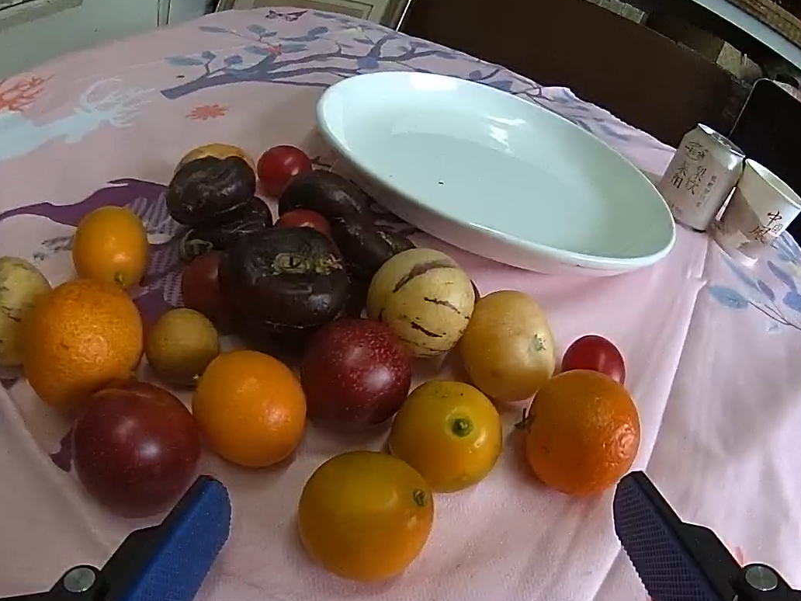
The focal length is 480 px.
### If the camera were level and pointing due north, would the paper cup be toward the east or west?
East.

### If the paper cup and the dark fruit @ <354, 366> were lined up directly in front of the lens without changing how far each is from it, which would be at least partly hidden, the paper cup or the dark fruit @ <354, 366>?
The paper cup.

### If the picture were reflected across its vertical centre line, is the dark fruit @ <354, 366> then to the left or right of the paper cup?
Right.

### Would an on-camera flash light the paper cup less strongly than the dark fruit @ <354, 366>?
Yes.

